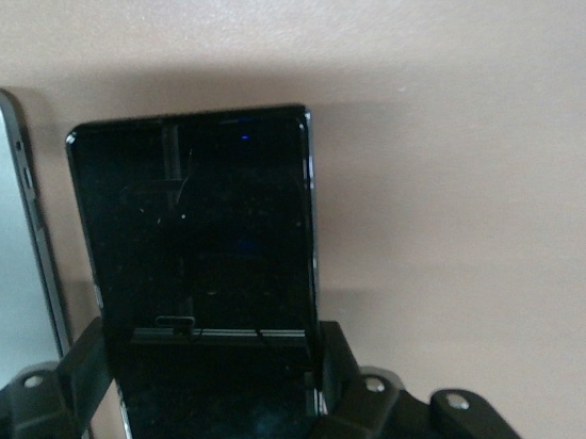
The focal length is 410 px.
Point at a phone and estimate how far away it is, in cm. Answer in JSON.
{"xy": [196, 201], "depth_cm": 12.6}
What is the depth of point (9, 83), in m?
0.147
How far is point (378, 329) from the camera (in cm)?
17.1
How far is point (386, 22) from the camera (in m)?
0.136
